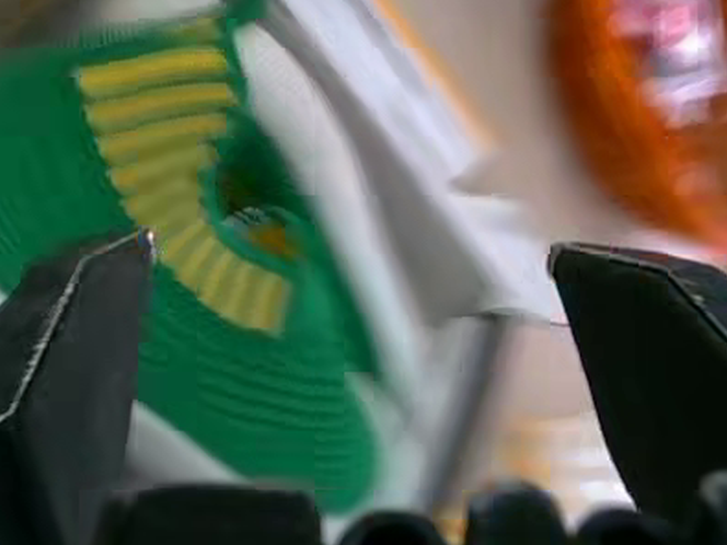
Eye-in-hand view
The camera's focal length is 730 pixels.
Depth estimate for pixel (61, 293), please.
Answer:
Depth: 69 millimeters.
Please tell me the depth of pixel (74, 304) as seen from the camera.
Answer:
It's roughly 68 millimeters from the lens.
Where along the depth axis is pixel (153, 525), counting from the camera?
Answer:
About 51 millimeters.
What distance separates pixel (602, 253) from the camera?
Answer:
Pixel (602, 253) sits about 94 millimeters away.
Which one's further back, pixel (691, 221) or pixel (65, 293)?
Answer:
Pixel (691, 221), it's more distant.
Need depth of pixel (589, 262) from the camera.
Answer:
About 96 millimeters.
Distance of pixel (589, 262) relative to pixel (691, 221)?
Answer:
About 294 millimeters, straight-line.
